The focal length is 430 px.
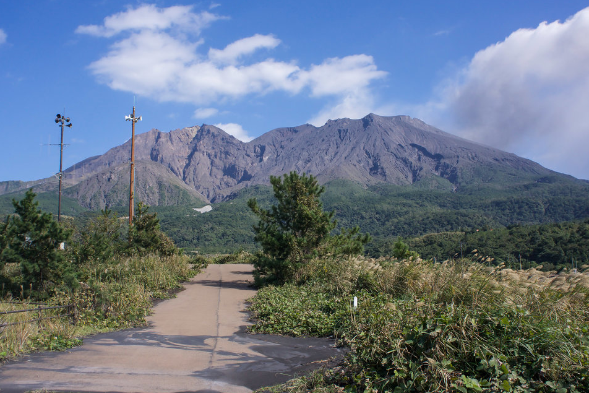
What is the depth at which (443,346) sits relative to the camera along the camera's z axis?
204 inches

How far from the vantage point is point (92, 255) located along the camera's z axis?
14.7 m

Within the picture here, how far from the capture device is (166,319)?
34.3 feet

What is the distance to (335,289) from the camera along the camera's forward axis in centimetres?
1208

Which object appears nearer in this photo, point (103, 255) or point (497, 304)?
point (497, 304)

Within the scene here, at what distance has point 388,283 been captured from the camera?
32.6 ft

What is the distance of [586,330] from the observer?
17.3 ft

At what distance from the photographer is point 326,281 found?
1339 centimetres

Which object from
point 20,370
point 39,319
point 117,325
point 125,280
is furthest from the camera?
point 125,280

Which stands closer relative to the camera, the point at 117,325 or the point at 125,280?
the point at 117,325

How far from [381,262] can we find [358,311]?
4.73m

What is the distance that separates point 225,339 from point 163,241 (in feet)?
42.0

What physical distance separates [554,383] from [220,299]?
1067cm

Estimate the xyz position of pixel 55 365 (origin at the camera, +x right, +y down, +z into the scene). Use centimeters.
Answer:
(-362, 256, 649)

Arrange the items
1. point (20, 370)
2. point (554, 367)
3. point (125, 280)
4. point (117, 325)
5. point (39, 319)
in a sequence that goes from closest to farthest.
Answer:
point (554, 367) < point (20, 370) < point (39, 319) < point (117, 325) < point (125, 280)

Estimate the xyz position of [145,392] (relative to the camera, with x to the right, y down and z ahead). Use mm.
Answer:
(-1845, 2420, 5335)

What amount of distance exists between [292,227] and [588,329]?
443 inches

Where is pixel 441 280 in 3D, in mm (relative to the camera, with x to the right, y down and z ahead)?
(2747, 1568, 8236)

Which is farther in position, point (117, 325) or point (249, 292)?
point (249, 292)

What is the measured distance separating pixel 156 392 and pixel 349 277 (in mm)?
7368

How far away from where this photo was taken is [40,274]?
1289cm

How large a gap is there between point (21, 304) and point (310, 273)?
28.0 ft

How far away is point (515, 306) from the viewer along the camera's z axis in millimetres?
5934
